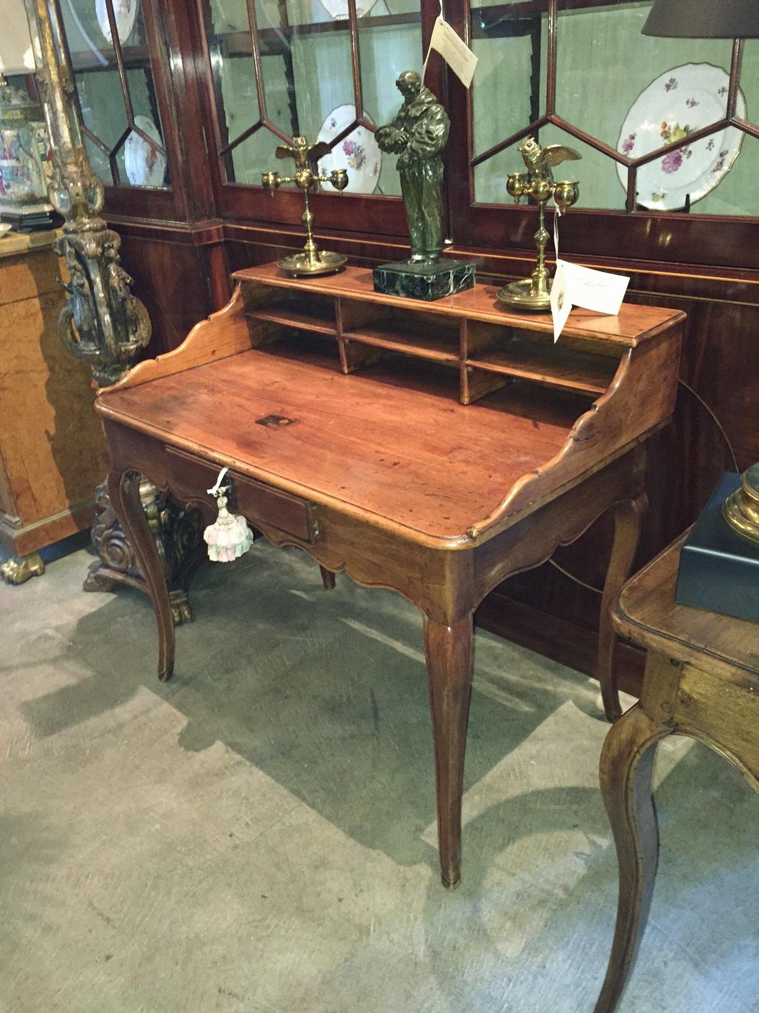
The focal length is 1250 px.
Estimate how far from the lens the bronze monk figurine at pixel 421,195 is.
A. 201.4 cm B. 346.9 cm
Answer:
A
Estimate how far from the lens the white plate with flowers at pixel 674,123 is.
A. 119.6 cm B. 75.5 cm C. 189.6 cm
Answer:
C
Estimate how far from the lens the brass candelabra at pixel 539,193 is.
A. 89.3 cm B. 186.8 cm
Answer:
B
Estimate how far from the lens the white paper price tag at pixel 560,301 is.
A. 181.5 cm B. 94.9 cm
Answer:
A
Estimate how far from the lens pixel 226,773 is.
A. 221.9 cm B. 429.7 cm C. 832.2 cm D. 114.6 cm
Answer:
A
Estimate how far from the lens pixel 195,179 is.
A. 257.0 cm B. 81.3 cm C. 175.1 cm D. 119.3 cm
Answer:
A
